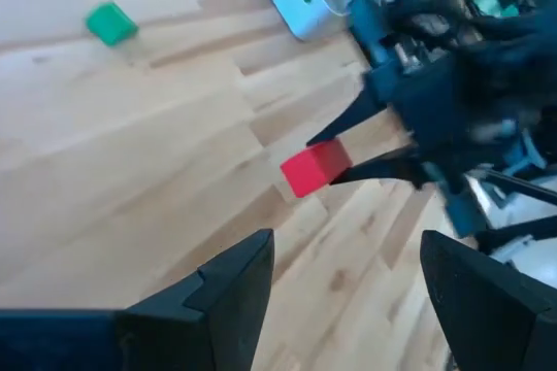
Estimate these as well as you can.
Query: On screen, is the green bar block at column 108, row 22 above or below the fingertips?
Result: above
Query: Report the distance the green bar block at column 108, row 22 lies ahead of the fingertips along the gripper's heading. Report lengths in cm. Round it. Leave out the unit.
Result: 26
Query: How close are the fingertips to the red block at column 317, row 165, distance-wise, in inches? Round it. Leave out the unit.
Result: 5
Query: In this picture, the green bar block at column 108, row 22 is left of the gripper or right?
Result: left
